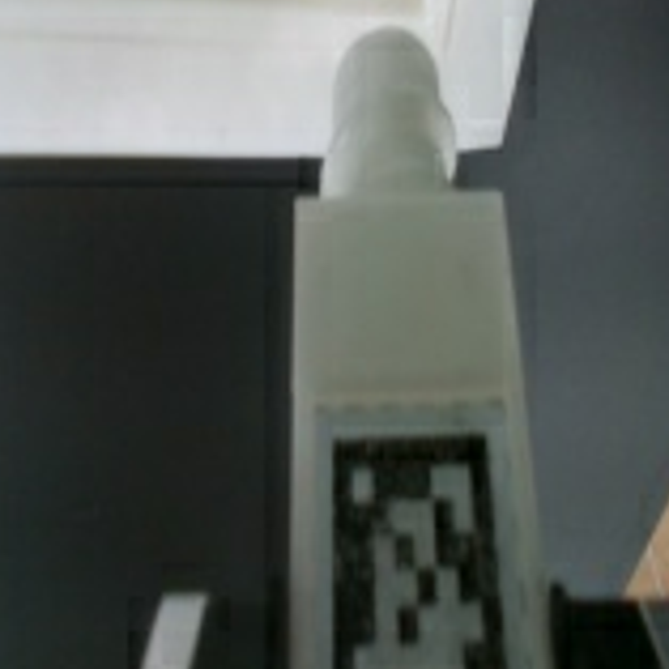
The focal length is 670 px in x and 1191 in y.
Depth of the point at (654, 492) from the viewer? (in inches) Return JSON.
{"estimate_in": 13.2}

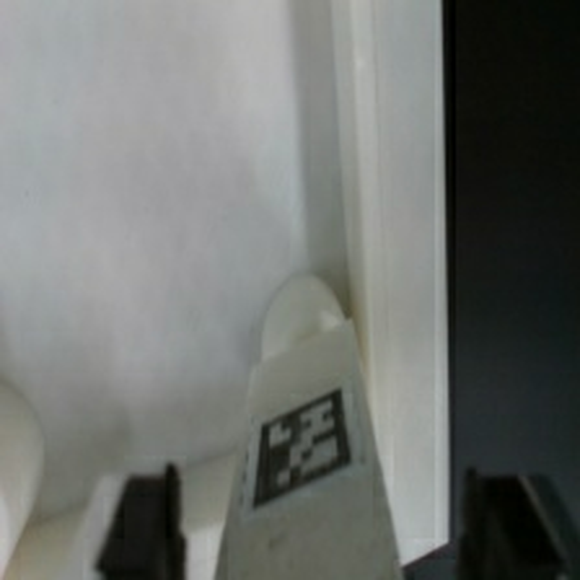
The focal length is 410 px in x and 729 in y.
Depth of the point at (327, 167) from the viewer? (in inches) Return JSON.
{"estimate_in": 5.8}

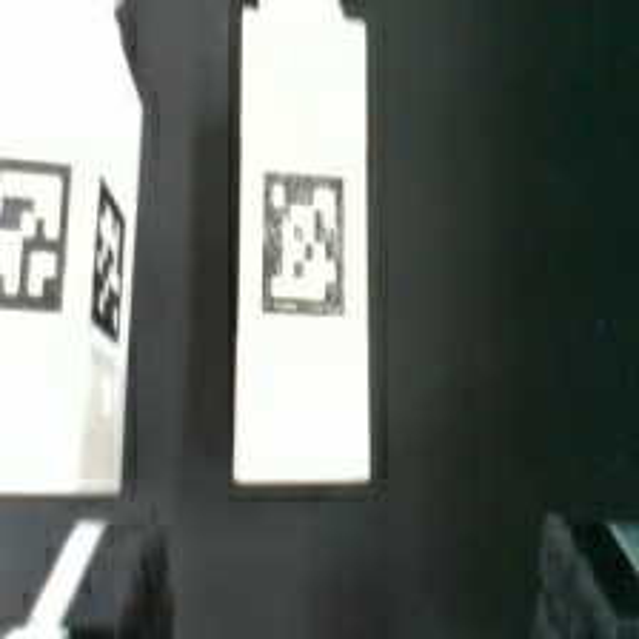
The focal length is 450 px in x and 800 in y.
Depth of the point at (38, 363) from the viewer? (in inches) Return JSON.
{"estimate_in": 3.7}

